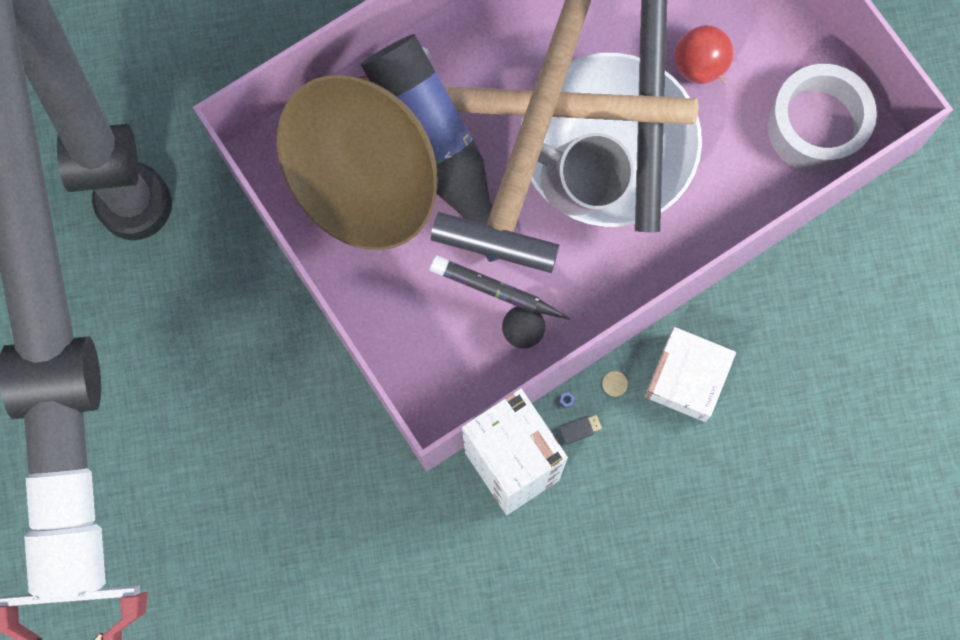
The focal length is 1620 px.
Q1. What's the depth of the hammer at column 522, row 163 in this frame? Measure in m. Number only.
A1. 1.46

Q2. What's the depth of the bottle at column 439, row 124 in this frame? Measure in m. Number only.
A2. 1.55

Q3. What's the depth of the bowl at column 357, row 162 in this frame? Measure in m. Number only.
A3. 1.60

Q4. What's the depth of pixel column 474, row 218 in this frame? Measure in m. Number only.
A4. 1.59

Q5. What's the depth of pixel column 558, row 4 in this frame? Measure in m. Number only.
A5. 1.69

